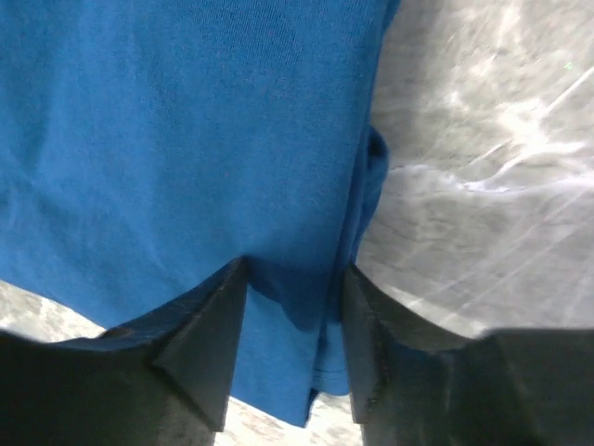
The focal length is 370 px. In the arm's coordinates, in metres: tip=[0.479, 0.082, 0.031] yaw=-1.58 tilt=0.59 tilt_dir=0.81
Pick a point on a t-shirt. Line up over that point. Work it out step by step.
T-shirt: pixel (182, 137)
Where the gripper would land: (291, 266)
Error right in the picture ≈ -0.041 m
Error up in the picture ≈ 0.051 m
Picture right, in the arm's axes = (cos(yaw), sin(yaw)) = (cos(-1.58), sin(-1.58)) = (-0.009, -1.000)
Picture up, in the arm's axes = (-sin(yaw), cos(yaw)) = (1.000, -0.009)
Move = error right * picture right + error up * picture up = -0.041 * (-0.009, -1.000) + 0.051 * (1.000, -0.009) = (0.051, 0.041) m
New position = tip + move = (0.479, 0.082) + (0.051, 0.041) = (0.530, 0.123) m
Distance to move = sqrt(0.051^2 + 0.041^2) = 0.065 m
Lined up before moving (within 0.02 m)? 0.065 >= 0.02, so no
